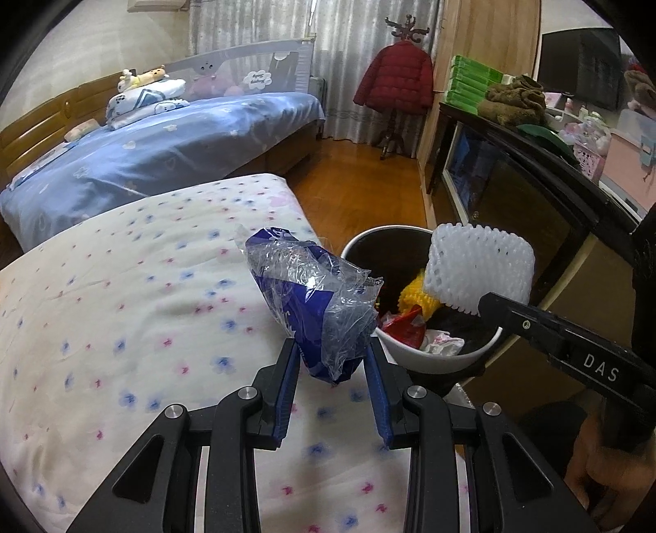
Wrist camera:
Camera distance of point 491,392?
Estimated at 39.7 cm.

dist point 257,108 to point 382,375?
About 117.6 cm, straight-line.

What distance separates point 390,92 from the camera?
Roughly 157.8 cm from the viewpoint.

